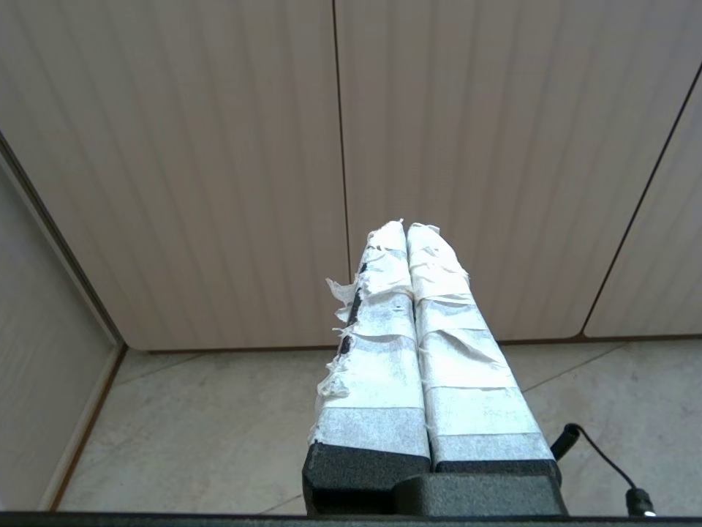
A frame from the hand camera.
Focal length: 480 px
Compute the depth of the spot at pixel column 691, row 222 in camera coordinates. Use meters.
0.693
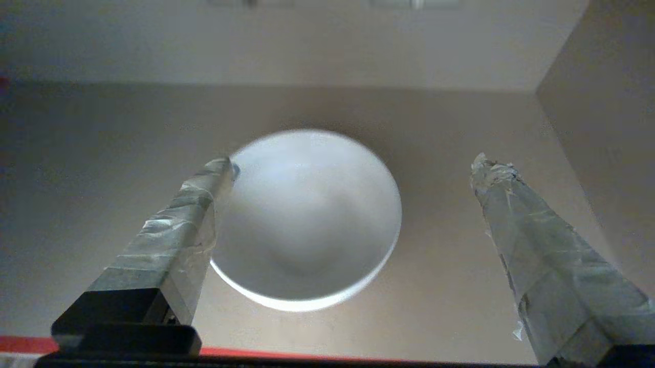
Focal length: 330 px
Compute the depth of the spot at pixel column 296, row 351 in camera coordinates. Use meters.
0.200
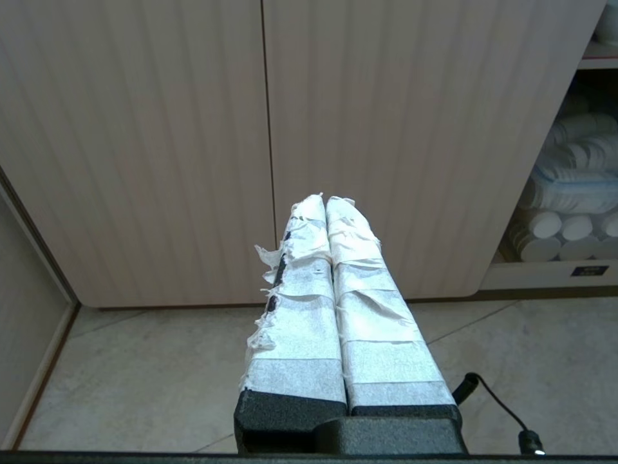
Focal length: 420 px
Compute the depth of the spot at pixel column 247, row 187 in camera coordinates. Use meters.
0.680
